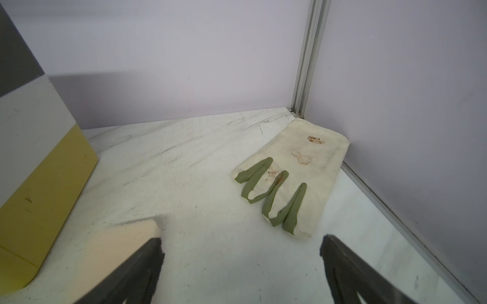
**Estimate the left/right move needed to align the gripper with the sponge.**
6.0 inches left

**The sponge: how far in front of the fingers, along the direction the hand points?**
2.8 inches

